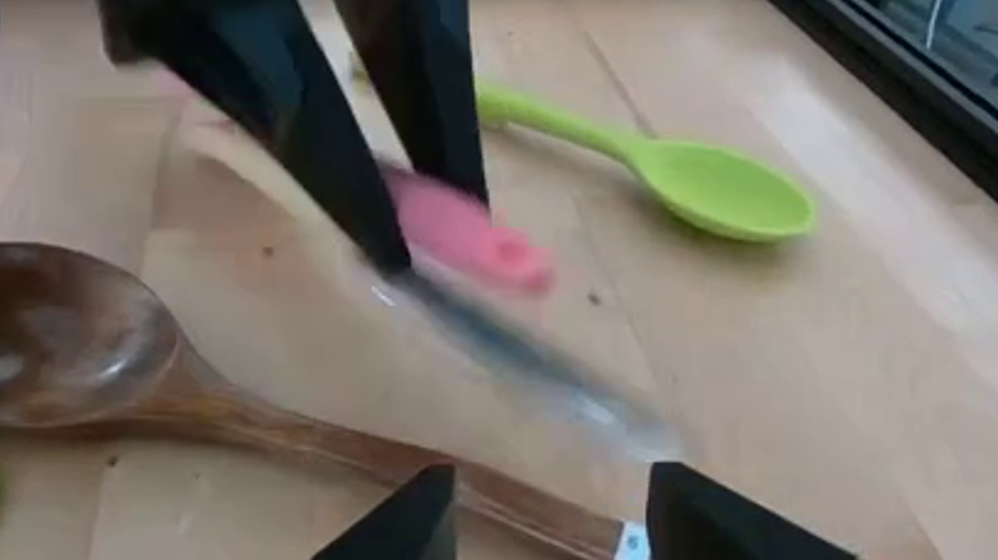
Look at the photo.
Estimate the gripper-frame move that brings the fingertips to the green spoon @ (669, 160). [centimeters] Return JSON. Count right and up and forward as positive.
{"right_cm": 5.7, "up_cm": 2.4, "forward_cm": 18.7}
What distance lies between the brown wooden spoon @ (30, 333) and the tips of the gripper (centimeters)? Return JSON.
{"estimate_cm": 14.9}
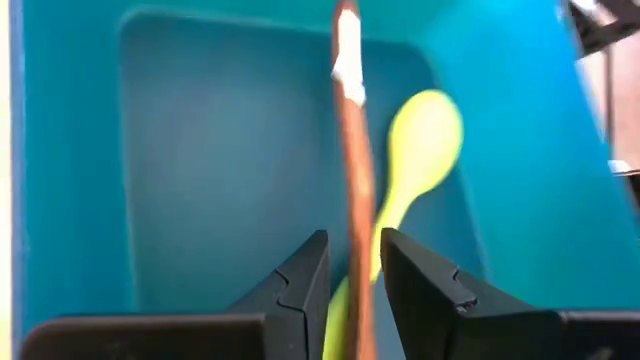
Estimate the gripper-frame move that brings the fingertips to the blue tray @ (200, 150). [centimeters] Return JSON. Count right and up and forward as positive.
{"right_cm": -6.1, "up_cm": 2.2, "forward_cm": 3.5}
